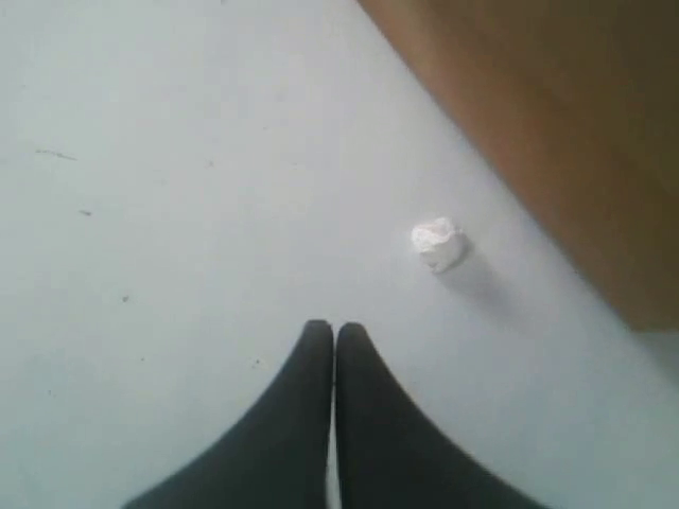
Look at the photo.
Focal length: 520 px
Relative to the camera, pixel (21, 196) sits at a depth of 0.197 meters.
When pixel (390, 74) and pixel (580, 223) are compared by camera distance, the farther is pixel (390, 74).
The distance from the camera to pixel (554, 297) is 0.211 meters.
In camera coordinates, pixel (399, 228) has a depth of 0.209 meters.
Pixel (359, 143) sits 0.212 meters from the camera.
The direct distance between pixel (390, 74) and pixel (580, 223) works out to 0.094 meters.
The estimated depth of pixel (492, 339) from the camera is 0.207 meters.
